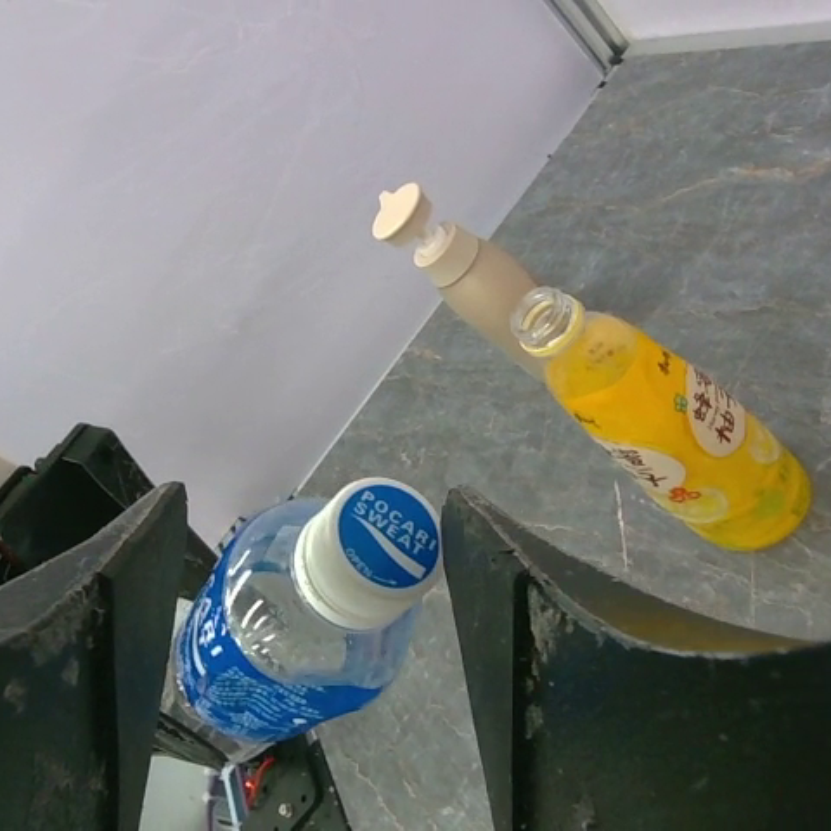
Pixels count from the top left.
Prompt: If a flashlight at the white cap at pixel column 366, row 563 were aimed straight at the yellow juice bottle at pixel column 703, row 459, which way across the photo would its beam point, right or left?
[1] right [2] left
Response: [1] right

Prompt: If this photo were flipped upside down, would the white cap at pixel column 366, row 563 appear below the beige pump-top soap bottle at pixel column 482, row 281?
[1] no [2] yes
Response: [1] no

Prompt: Suppose the image were accidentally flipped horizontally. Would the yellow juice bottle at pixel column 703, row 459 then show up to the right or left of the white cap at pixel column 366, row 563?
[1] left [2] right
Response: [1] left

Prompt: If the robot must leave behind whichever item appears nearer the top of the photo, which of the beige pump-top soap bottle at pixel column 482, row 281 or the white cap at pixel column 366, row 563 does it take?
[1] the white cap [2] the beige pump-top soap bottle
Response: [1] the white cap

